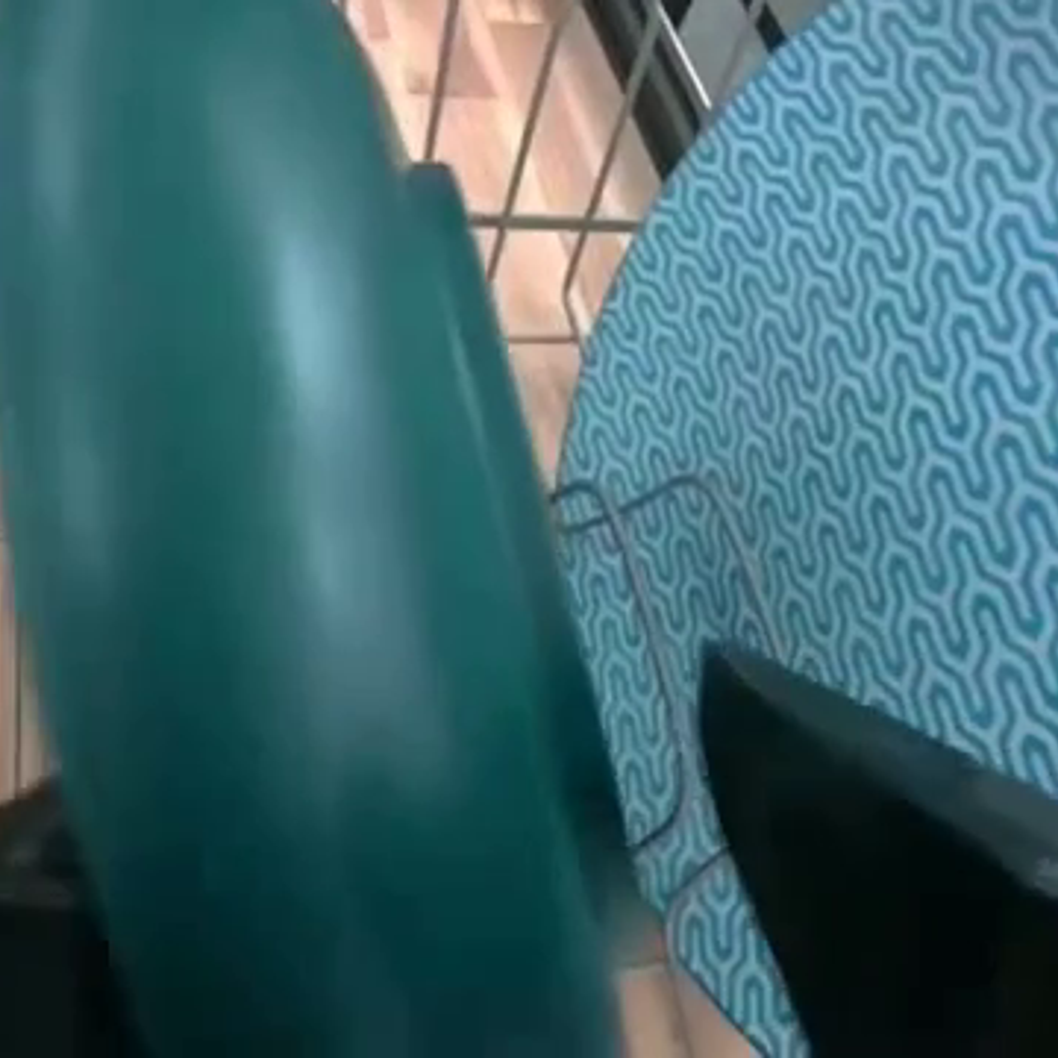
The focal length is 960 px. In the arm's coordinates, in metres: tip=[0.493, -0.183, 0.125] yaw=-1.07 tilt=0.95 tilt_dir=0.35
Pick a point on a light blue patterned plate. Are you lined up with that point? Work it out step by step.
Light blue patterned plate: pixel (988, 324)
Going straight down, the gripper lands at: (368, 908)
Error right in the picture: about 0.088 m
Error up in the picture: about 0.075 m
Picture right, in the arm's axes = (cos(yaw), sin(yaw)) = (cos(-1.07), sin(-1.07)) = (0.480, -0.877)
Picture up, in the arm's axes = (-sin(yaw), cos(yaw)) = (0.877, 0.480)
Move = error right * picture right + error up * picture up = 0.088 * (0.480, -0.877) + 0.075 * (0.877, 0.480) = (0.108, -0.041) m
Goal = tip + move = (0.493, -0.183) + (0.108, -0.041) = (0.601, -0.224) m
Length of the move = sqrt(0.108^2 + (-0.041)^2) = 0.116 m
Lined up (within 0.02 m)? 0.116 >= 0.02, so no
